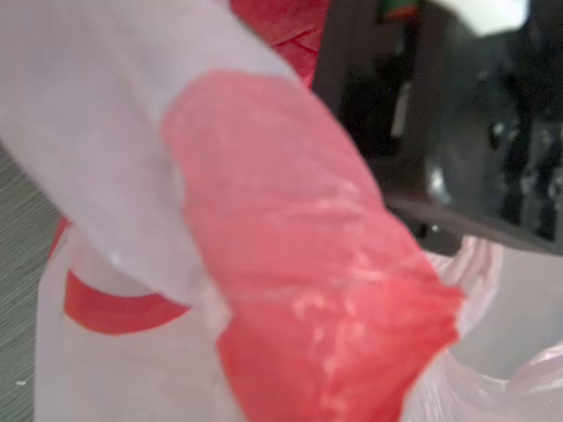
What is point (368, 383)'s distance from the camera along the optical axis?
0.067m

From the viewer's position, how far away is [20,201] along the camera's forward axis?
246 millimetres

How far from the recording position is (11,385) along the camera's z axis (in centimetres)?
26.8

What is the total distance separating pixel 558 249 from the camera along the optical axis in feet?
0.285

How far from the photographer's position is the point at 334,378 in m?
0.064

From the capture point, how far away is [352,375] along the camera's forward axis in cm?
6.5
